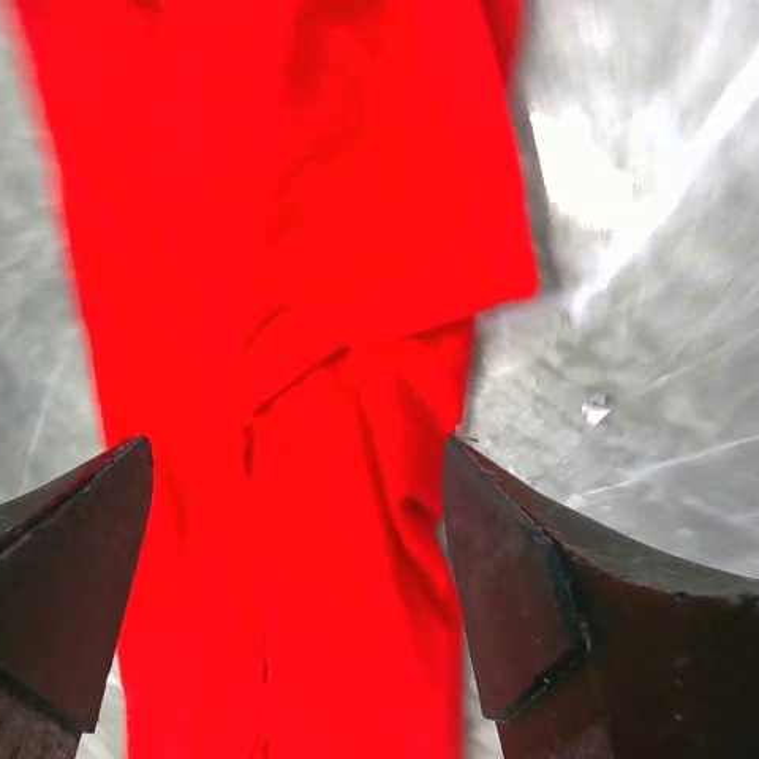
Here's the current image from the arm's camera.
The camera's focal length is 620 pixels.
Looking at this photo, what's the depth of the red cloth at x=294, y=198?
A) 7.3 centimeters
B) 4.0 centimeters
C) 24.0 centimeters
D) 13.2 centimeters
C
